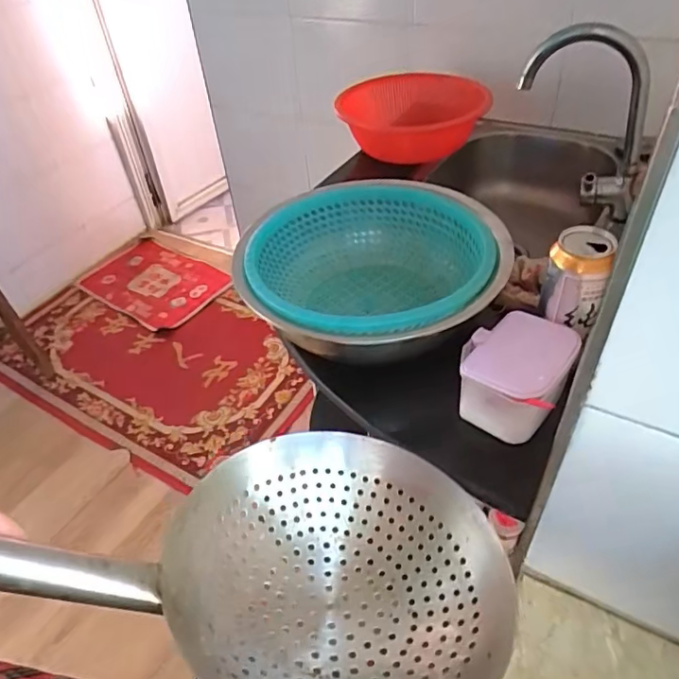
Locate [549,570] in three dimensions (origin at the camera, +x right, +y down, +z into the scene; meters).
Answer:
(0.209, 0.230, 0.541)

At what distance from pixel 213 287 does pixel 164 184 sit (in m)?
0.69

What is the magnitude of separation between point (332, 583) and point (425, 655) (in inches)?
3.96

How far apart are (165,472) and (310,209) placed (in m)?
1.06

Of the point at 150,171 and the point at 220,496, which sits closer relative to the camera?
the point at 220,496

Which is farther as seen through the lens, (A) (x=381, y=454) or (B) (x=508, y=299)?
(B) (x=508, y=299)

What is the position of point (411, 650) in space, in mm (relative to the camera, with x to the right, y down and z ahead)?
(59, 252, 441)

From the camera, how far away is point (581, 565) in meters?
0.52

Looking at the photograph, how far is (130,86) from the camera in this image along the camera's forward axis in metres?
2.09

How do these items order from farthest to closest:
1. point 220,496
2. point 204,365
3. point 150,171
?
point 150,171
point 204,365
point 220,496

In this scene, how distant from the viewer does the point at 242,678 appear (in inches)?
15.35

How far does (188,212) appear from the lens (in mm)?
2512

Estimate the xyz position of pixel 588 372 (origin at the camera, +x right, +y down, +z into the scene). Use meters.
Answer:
(0.168, 0.022, 0.367)

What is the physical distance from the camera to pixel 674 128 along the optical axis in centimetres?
25.5

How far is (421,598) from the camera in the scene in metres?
0.48

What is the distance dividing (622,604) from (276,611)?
1.077 feet

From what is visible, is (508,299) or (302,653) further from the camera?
(508,299)

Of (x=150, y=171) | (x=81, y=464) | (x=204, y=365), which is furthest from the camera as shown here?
(x=150, y=171)

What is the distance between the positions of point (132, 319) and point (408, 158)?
52.96 inches

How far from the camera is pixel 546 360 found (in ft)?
1.72

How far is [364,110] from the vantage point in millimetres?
1218

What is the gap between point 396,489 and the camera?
0.54m

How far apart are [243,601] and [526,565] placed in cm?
28.8
